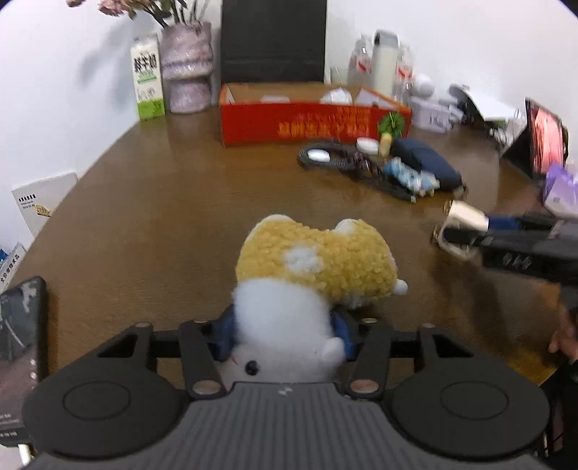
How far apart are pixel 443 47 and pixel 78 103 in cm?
117.1

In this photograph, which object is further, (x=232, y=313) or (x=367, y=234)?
(x=367, y=234)

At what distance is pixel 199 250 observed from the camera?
0.743 feet

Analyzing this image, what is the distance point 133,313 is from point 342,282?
0.501ft

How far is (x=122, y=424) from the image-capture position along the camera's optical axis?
0.04m

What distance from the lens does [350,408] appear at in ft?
0.17

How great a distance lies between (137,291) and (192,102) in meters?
0.55

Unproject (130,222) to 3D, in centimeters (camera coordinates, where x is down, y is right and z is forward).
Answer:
(-2.1, -16.9, 25.5)

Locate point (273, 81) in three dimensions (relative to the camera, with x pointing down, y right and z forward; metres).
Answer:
(-0.384, -0.034, 0.567)

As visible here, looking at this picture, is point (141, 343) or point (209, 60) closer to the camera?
point (141, 343)

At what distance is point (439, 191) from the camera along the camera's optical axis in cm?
31.6

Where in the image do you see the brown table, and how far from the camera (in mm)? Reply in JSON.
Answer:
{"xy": [163, 217], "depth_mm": 262}

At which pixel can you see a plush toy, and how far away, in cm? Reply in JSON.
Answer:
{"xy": [318, 268], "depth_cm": 12.4}

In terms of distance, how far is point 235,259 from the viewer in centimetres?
21.9

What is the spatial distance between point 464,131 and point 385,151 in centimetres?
45.7

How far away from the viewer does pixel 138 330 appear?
85 millimetres

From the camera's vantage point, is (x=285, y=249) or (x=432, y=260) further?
(x=432, y=260)

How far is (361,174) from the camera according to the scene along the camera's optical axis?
324 mm

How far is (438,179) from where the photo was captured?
0.985ft
